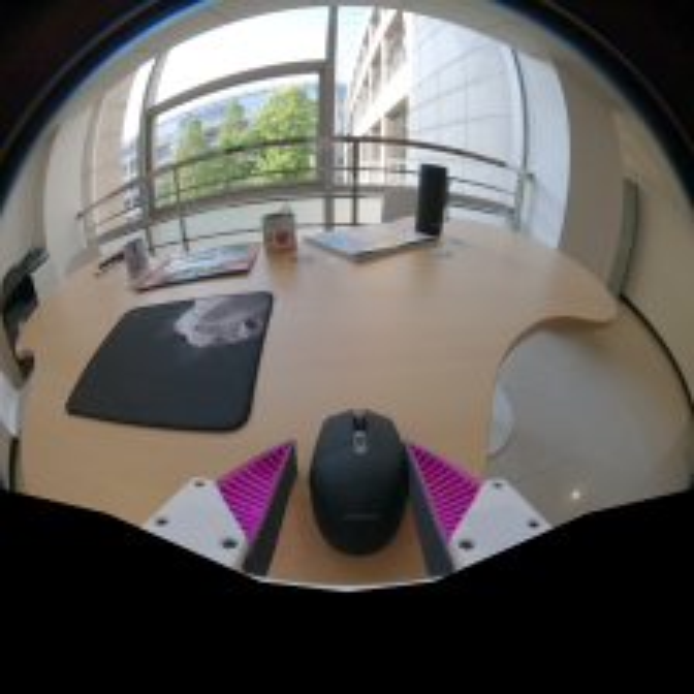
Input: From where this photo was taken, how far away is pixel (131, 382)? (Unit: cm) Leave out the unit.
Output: 24.2
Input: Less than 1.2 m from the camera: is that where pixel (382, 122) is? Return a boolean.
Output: false
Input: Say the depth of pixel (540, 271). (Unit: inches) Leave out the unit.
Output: 22.2
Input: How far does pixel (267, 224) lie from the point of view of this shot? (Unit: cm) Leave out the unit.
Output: 50.3
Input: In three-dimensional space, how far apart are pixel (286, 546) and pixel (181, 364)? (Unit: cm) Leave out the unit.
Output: 23.2
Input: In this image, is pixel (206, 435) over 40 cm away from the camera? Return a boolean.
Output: false
